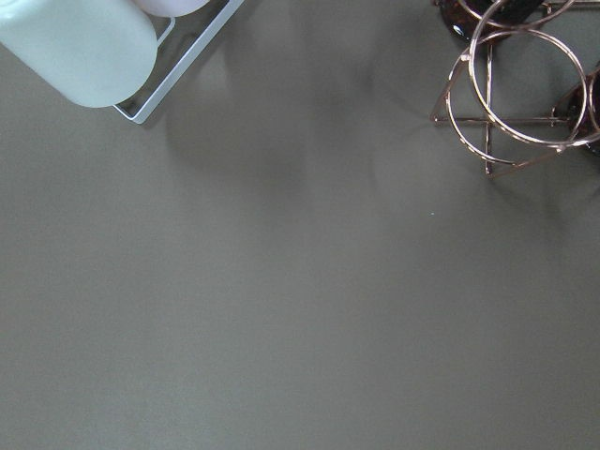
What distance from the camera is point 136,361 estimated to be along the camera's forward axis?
0.367 meters

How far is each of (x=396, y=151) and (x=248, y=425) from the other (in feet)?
0.820

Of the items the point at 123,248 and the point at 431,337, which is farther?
the point at 123,248

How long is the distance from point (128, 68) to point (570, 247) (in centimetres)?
33.2

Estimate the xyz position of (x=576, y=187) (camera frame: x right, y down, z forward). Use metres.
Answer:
(0.207, -0.030, 0.327)

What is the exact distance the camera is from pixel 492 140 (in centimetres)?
33.4

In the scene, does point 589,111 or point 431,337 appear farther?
point 431,337

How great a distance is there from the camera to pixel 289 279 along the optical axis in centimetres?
35.3

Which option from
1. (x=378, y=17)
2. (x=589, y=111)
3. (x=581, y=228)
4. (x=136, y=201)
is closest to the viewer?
(x=589, y=111)

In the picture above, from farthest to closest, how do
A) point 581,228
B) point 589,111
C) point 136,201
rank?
point 136,201 > point 581,228 > point 589,111

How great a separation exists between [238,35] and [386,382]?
0.306 m

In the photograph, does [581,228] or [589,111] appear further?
[581,228]

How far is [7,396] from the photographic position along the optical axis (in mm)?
382

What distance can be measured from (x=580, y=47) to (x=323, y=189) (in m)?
0.221

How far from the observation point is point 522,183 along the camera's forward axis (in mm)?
332

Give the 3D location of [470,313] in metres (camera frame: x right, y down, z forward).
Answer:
(0.130, 0.066, 0.335)

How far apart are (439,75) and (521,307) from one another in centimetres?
18.9

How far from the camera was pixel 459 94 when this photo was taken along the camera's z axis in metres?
0.337

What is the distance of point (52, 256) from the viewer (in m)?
0.379

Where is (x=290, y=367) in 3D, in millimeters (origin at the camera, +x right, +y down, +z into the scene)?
(-8, 113, 351)

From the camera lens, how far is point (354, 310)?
346 millimetres

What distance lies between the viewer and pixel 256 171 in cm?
35.8

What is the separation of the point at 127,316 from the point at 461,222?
0.933 feet
